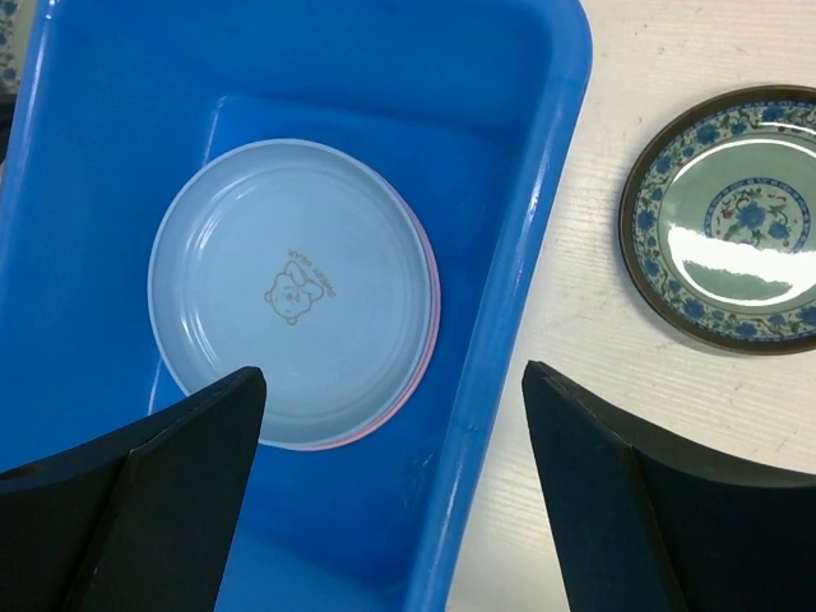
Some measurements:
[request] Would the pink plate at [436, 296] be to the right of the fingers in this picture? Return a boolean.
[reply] True
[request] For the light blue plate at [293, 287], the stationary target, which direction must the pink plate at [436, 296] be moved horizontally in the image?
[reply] Left
